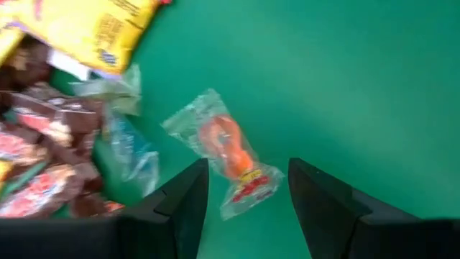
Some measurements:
In the tool frame, the yellow packet at 93,29 is offset from the fingertips by 10 cm to the left, 7 cm up and 8 cm forward.
